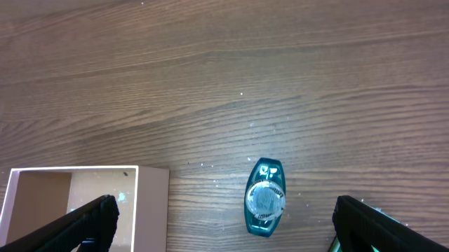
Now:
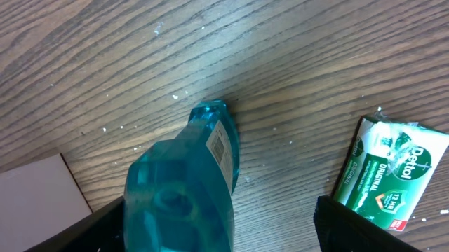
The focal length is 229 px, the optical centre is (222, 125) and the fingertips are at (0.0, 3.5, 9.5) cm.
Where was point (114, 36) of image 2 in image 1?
[229, 120]
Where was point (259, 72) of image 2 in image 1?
[297, 160]
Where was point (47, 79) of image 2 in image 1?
[185, 129]
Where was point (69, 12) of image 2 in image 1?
[212, 105]
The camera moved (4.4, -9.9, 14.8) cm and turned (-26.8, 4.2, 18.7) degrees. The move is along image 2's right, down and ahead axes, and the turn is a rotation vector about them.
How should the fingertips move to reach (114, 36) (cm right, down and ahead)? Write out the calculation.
Same point in image 1: (229, 120)
Lens distortion: small
Without the rotation = (229, 120) rotated by (26.8, -4.2, -18.7) degrees = (191, 6)
Disparity in x = 191 − 114 = 77 px
Pixels from centre = 191 − 222 = -31 px
Depth = (focal length × move right − pixels from centre × move ahead) ÷ disparity = (229 × 4.4 − (-31) × 14.8) ÷ 77 = (1007.6 − (-458.8)) ÷ 77 = 1466.4 ÷ 77 = 19.0 cm
Right of the camera ≈ -9.2 cm
Down from the camera ≈ -7.5 cm
Offset = (right, down, depth) − fingertips = (-9.2, -7.5, 19.0) − (0.0, 3.5, 9.5) = (-9.2, -11.0, 9.5) cm
Between the fingers? no
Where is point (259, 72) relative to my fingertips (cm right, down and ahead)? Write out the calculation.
Same point in image 1: (297, 160)
Lens distortion: small
Without the rotation = (297, 160) rotated by (26.8, -4.2, -18.7) degrees = (272, 27)
Disparity in y = 27 − 72 = -45 px
Pixels from centre = 27 − 125 = -98 px
Depth = (focal length × move down − pixels from centre × move ahead) ÷ disparity = (229 × (-9.9) − (-98) × 14.8) ÷ (-45) = (-2267.1 − (-1450.4)) ÷ (-45) = -816.7 ÷ (-45) = 18.1 cm
Right of the camera = (x − centre x) × depth ÷ focal length = (259 − 222) × 18.1 ÷ 229 = 2.9 cm
Down from the camera = (y − centre y) × depth ÷ focal length = (72 − 125) × 18.1 ÷ 229 = -4.2 cm
Offset = (right, down, depth) − fingertips = (2.9, -4.2, 18.1) − (0.0, 3.5, 9.5) = (2.9, -7.7, 8.6) cm
Between the fingers? no
